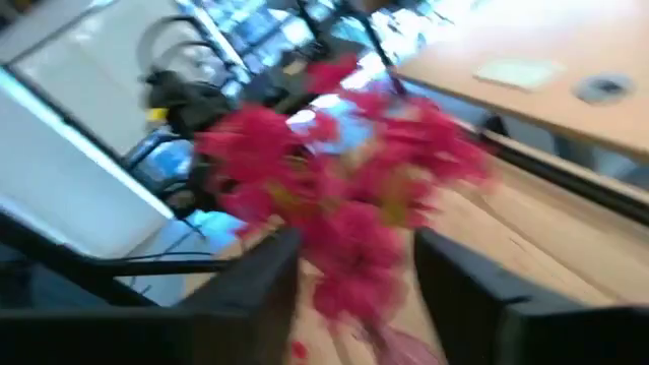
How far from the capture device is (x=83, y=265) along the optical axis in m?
0.595

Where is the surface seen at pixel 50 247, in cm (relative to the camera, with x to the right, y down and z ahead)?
(-46.8, 11.1, 56.4)

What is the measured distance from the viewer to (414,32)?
10.712ft

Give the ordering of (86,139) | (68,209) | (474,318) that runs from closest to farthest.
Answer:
1. (474,318)
2. (86,139)
3. (68,209)

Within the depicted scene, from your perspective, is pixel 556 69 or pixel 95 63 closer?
pixel 556 69

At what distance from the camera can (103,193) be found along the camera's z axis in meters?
2.974

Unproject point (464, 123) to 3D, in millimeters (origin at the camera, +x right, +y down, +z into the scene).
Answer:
(292, -123, 682)

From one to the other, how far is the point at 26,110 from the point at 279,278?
340.8 cm

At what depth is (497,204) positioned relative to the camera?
50.9cm

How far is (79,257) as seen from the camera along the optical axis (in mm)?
594

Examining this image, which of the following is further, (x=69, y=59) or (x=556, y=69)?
(x=69, y=59)

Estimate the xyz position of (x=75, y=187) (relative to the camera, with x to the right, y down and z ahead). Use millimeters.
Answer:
(-2153, 44, 2863)

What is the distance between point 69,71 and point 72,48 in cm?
16.4

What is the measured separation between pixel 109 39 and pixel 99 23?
108mm

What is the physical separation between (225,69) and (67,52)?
1.111 meters

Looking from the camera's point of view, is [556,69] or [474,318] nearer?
[474,318]

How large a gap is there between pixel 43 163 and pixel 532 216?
3433 mm

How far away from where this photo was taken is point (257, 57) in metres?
3.045

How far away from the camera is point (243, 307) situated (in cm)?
5.9

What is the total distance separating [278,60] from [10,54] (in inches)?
87.78

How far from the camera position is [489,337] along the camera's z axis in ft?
0.213

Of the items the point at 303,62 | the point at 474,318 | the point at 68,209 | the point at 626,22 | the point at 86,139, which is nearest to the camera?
the point at 474,318

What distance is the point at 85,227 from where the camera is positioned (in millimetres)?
3005
